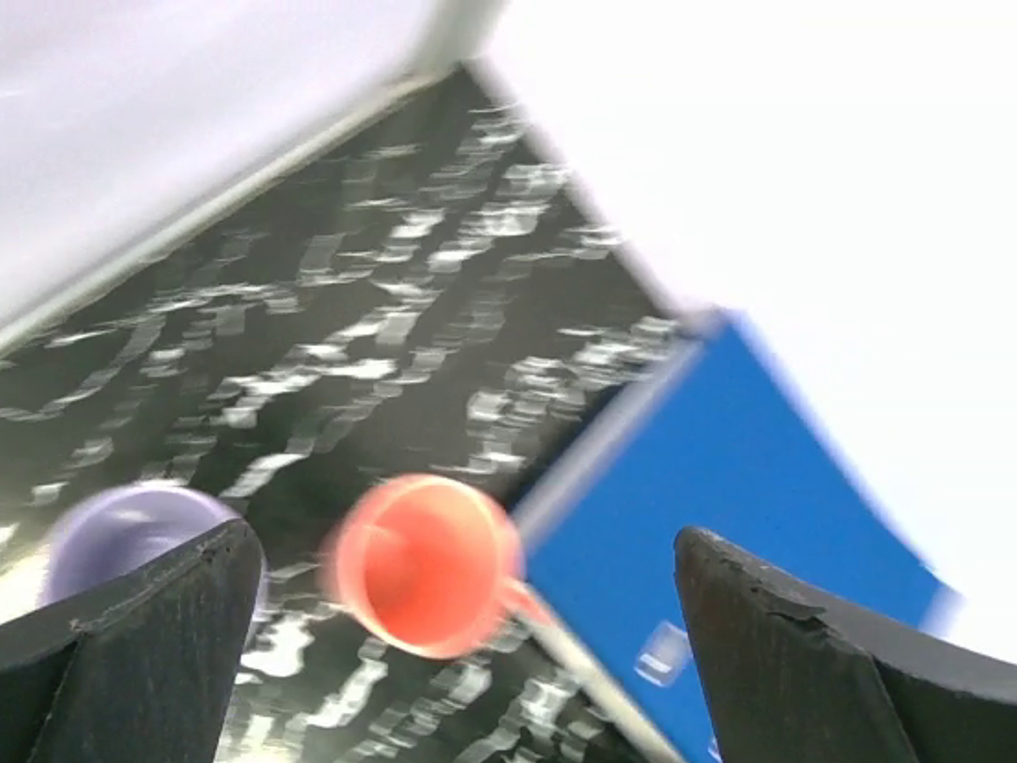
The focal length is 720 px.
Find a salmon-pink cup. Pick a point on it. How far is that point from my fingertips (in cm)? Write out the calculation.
Where the fingertips would meet: at (469, 541), depth ≈ 14.9 cm
Salmon-pink cup: at (425, 559), depth ≈ 44.3 cm
Forward = object depth − fingertip depth = 44.3 − 14.9 = 29.4 cm
Right of the fingertips ≈ -3.1 cm
Down from the fingertips ≈ 5.0 cm
Straight-line distance = √(forward² + right² + down²) = √(29.4² + (-3.1)² + 5.0²) = 30.0 cm
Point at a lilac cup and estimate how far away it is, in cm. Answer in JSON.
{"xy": [122, 528], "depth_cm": 31.7}
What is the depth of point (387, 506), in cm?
36.1
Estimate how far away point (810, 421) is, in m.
0.57
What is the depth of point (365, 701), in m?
0.46
